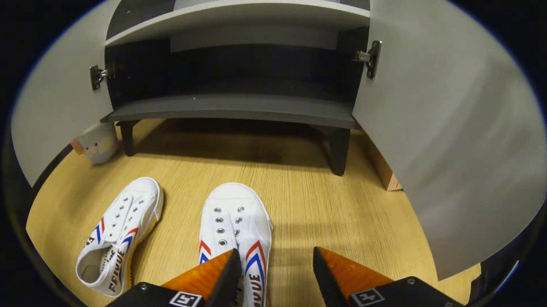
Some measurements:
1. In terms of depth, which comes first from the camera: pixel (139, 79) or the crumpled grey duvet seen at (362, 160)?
crumpled grey duvet not visible
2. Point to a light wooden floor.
(301, 197)
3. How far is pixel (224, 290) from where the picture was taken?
8.0 centimetres
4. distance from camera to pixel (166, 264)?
15.3 centimetres
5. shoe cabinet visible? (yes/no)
yes
